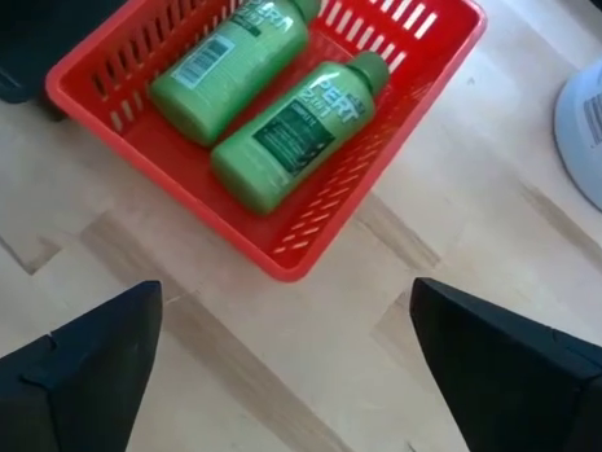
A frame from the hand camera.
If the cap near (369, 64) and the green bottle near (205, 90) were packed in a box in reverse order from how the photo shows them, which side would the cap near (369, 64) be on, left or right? left
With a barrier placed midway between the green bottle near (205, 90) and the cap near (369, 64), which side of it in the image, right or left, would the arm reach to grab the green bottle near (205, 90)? left
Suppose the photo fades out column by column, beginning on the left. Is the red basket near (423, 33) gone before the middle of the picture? no
